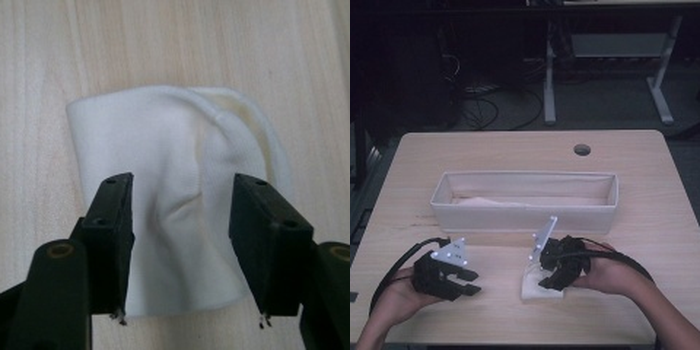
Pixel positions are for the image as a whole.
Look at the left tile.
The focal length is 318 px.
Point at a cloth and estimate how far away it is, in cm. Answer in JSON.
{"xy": [163, 146], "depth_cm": 12.1}
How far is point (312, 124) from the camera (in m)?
0.143
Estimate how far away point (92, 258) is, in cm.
7.1
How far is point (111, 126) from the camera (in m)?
0.124
